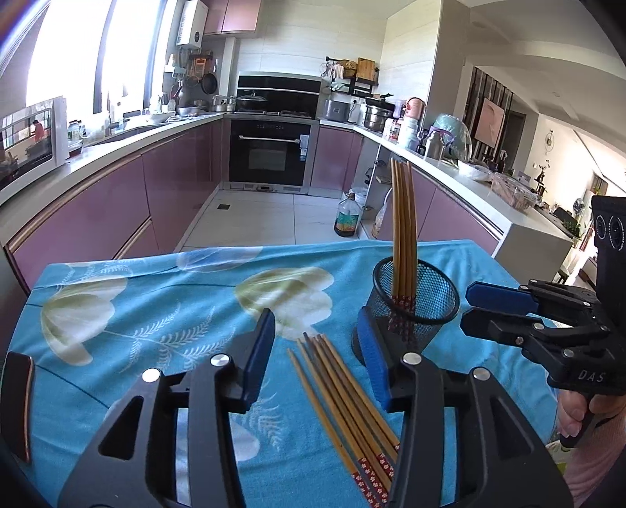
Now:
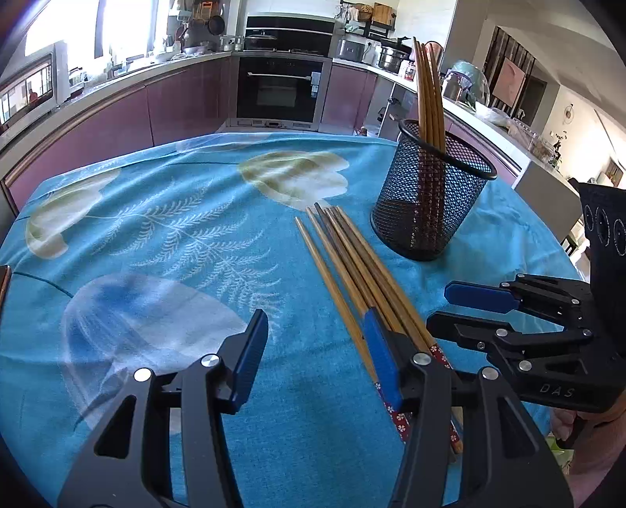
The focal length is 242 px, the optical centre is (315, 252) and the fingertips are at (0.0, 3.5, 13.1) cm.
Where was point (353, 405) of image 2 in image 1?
[335, 488]
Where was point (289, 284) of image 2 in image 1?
[286, 408]
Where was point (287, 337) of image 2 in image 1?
[287, 447]
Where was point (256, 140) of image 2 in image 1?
[249, 257]
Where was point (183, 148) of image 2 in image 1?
[183, 264]
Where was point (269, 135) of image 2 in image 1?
[260, 250]
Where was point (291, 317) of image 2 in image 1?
[289, 433]
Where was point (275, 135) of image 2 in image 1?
[266, 249]
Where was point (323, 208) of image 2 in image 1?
[311, 337]
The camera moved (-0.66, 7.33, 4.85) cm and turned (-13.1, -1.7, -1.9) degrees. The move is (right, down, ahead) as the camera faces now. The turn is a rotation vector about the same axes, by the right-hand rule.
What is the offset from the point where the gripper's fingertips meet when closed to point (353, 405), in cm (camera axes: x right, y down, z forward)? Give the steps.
Same point in image 1: (335, 488)
Lens distortion: large, but it has little effect on this depth
Without the rotation = (335, 488) rotated by (13.1, 1.7, 1.9) degrees = (333, 399)
Parallax in x = 333 - 353 = -20 px
Pixels from centre = 333 - 315 = 18 px
Depth = (focal length * move right - pixels from centre * move ahead) / parallax = (242 * (-0.66) - 18 * 4.85) / (-20) = (-159.72 - 87.3) / (-20) = -247.02 / (-20) = 12.4 cm
Right of the camera ~ 2.3 cm
Down from the camera ~ 9.3 cm
From the fingertips = (right, down, depth) - fingertips = (2.3, 9.3, 12.4) - (0.0, 3.5, 13.1) = (2.3, 5.8, -0.7) cm
Between the fingers? no
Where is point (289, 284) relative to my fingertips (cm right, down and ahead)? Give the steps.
Same point in image 1: (286, 408)
Lens distortion: too large to triangulate
Depth by eye ~ 16.3 cm
Right of the camera = (x - centre x) * depth / focal length = (289 - 315) * 16.3 / 242 = -1.8 cm
Down from the camera = (y - centre y) * depth / focal length = (284 - 252) * 16.3 / 242 = 2.2 cm
From the fingertips = (right, down, depth) - fingertips = (-1.8, 2.2, 16.3) - (0.0, 3.5, 13.1) = (-1.8, -1.3, 3.2) cm
Between the fingers? no
